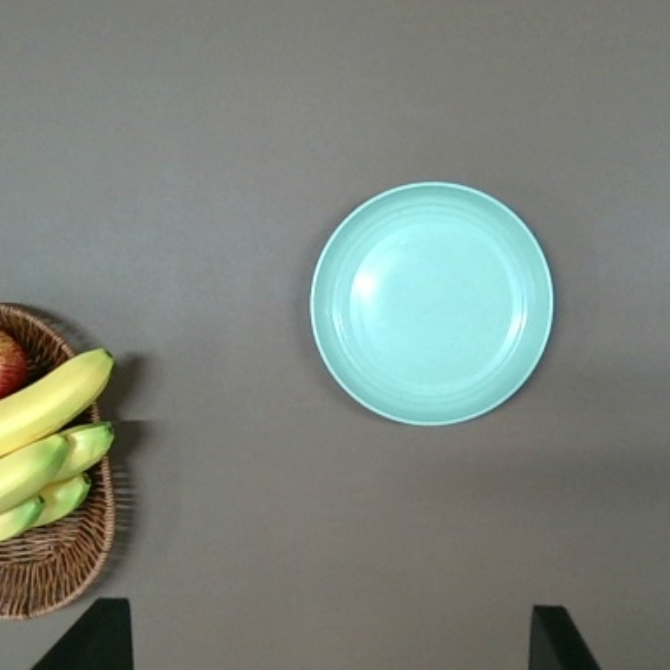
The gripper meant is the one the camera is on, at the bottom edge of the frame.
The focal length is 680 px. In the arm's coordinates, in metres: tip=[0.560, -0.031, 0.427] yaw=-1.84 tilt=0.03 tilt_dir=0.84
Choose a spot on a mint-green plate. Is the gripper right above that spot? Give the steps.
Mint-green plate: pixel (434, 303)
Where the gripper would land: (377, 421)
Error right in the image ≈ 0.050 m
Error up in the image ≈ 0.102 m
Image right, in the arm's axes = (cos(yaw), sin(yaw)) = (cos(-1.84), sin(-1.84)) = (-0.266, -0.964)
Image up, in the arm's axes = (-sin(yaw), cos(yaw)) = (0.964, -0.266)
Move = error right × image right + error up × image up = 0.050 × (-0.266, -0.964) + 0.102 × (0.964, -0.266) = (0.085, -0.075) m
New position = tip + move = (0.560, -0.031) + (0.085, -0.075) = (0.645, -0.106) m
Length of the move = √(0.085² + (-0.075)²) = 0.113 m
Lined up (within 0.02 m)? 0.113 ≥ 0.02, so no
